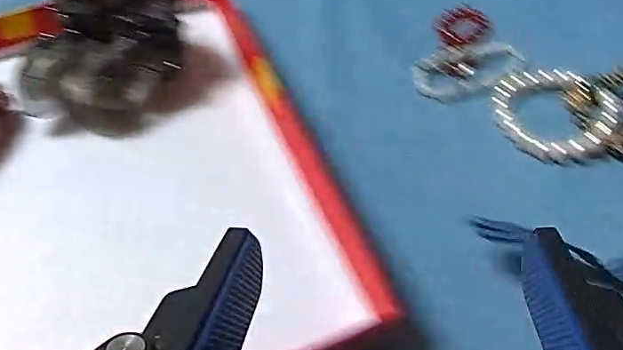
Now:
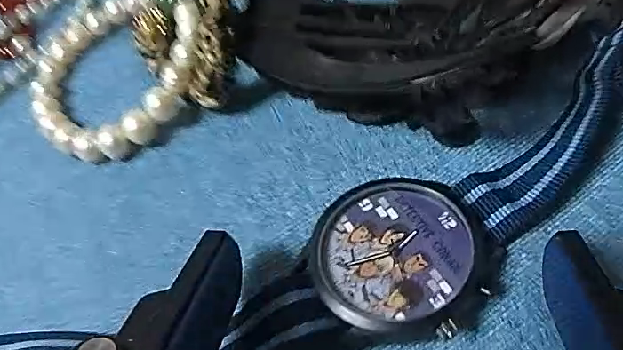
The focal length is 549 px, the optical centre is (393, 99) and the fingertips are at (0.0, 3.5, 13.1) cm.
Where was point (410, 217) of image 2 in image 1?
out of view
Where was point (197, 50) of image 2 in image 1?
out of view
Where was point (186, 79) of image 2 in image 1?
[613, 136]
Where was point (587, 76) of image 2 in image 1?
out of view
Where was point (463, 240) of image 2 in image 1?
out of view
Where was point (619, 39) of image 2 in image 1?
out of view
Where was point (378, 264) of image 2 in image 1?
out of view
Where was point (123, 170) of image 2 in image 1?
[562, 169]
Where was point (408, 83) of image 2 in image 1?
out of view
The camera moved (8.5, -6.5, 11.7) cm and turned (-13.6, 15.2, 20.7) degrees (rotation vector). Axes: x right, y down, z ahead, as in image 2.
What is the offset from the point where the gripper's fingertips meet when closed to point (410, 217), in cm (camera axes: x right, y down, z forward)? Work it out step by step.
Same point in image 1: out of view, so can't triangulate
Depth by eye ≈ 11.6 cm
Right of the camera = (x − centre x) × depth ÷ focal length = (410 − 393) × 11.6 ÷ 549 = 0.4 cm
Down from the camera = (y − centre y) × depth ÷ focal length = (217 − 99) × 11.6 ÷ 549 = 2.5 cm
From the fingertips = (right, down, depth) − fingertips = (0.4, 2.5, 11.6) − (0.0, 3.5, 13.1) = (0.4, -1.0, -1.5) cm
Would the fingertips close on that exact spot? maybe
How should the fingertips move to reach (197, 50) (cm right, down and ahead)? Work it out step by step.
Same point in image 1: out of view, so can't triangulate
Depth by eye ≈ 14.7 cm
Right of the camera ≈ -5.5 cm
Down from the camera ≈ -1.4 cm
From the fingertips = (right, down, depth) − fingertips = (-5.5, -1.4, 14.7) − (0.0, 3.5, 13.1) = (-5.5, -4.9, 1.6) cm
Would the fingertips close on that exact spot? no
